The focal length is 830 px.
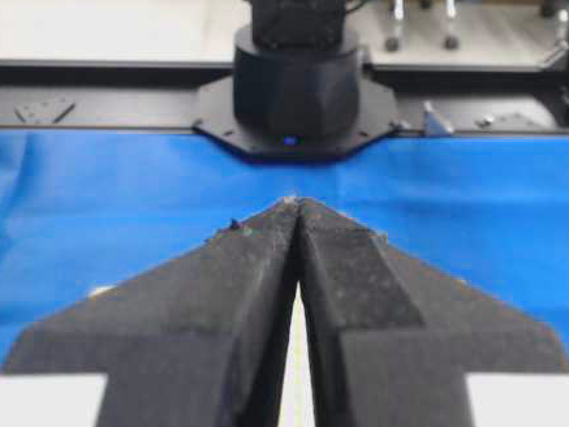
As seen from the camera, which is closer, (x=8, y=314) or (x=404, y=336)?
(x=404, y=336)

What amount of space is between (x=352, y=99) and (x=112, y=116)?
250 mm

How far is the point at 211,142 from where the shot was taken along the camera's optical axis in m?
0.780

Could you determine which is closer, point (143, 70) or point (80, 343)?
point (80, 343)

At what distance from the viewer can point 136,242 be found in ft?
2.121

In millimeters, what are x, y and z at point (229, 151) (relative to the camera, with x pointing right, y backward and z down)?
(-51, -765, -57)

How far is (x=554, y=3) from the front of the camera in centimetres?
347.2

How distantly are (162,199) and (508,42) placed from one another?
2.775 m

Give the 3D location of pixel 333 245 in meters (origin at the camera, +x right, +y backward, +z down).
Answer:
(0.007, -0.118, 0.005)

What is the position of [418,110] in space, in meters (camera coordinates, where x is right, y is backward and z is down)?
(0.140, -0.859, -0.108)

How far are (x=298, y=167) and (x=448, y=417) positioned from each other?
678 millimetres

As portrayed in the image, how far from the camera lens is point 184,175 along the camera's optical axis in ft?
2.402

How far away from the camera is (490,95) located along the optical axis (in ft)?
2.926

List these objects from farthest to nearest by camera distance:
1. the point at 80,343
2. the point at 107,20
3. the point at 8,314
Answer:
the point at 107,20
the point at 8,314
the point at 80,343

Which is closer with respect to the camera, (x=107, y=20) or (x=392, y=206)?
(x=392, y=206)

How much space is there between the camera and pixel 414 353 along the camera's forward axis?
0.248 feet

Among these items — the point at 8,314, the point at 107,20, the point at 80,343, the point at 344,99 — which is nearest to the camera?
the point at 80,343

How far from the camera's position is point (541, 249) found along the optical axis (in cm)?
63.8

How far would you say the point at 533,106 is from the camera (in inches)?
34.39

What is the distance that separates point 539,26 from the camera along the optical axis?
3362 millimetres

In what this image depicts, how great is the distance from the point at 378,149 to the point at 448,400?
0.705 meters

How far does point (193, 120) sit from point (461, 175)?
260 millimetres

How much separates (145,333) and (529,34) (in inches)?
135.22
